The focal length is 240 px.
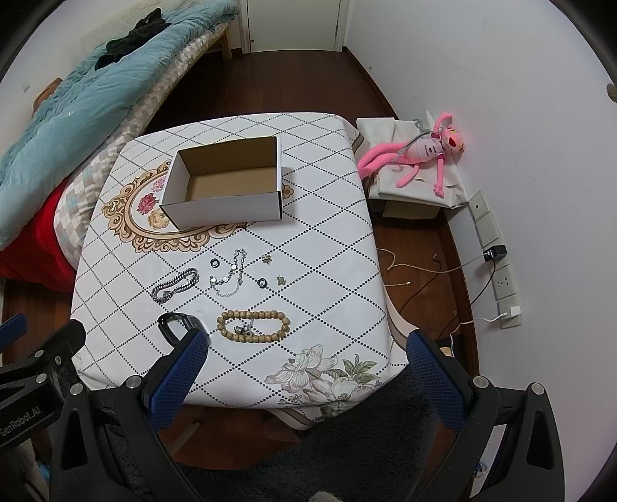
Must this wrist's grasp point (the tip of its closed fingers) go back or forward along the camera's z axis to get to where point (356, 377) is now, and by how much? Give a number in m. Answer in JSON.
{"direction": "forward", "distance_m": 0.154}

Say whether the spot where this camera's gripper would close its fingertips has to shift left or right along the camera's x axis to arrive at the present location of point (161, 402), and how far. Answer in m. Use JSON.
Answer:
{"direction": "left", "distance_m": 0.052}

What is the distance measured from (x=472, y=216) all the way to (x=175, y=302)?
852mm

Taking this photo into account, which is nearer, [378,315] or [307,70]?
[378,315]

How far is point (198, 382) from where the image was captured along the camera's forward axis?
0.27 metres

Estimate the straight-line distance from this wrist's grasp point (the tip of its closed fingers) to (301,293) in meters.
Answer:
0.19

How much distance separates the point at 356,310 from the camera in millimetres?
315

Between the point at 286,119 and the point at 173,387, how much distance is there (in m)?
0.53

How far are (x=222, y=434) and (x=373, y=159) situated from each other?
1026mm

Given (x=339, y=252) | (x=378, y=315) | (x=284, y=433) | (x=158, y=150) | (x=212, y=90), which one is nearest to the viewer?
(x=378, y=315)

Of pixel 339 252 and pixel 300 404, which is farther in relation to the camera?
pixel 339 252

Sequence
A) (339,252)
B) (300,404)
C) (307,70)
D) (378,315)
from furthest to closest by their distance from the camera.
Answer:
(307,70) → (339,252) → (378,315) → (300,404)

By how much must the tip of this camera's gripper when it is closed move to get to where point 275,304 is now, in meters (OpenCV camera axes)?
(-0.044, 0.020, 0.184)

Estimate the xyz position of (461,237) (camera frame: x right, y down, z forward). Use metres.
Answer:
(0.556, -0.090, 0.722)

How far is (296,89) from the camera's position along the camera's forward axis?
1227 mm

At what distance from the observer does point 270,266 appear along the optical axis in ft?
1.09

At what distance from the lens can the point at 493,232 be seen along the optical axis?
559mm

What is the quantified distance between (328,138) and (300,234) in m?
0.23

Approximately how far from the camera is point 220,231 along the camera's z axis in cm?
34.8

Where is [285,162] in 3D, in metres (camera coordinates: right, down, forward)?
(-0.039, -0.182, 0.405)

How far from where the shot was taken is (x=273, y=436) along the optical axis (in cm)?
52.0

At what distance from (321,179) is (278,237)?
132 mm

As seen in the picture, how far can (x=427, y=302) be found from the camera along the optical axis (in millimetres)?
764

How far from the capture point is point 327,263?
0.34 meters

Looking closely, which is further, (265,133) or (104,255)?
(265,133)

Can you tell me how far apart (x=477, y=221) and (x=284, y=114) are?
2.178ft

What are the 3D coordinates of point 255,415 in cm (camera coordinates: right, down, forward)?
(-15.5, 46.6, 60.5)
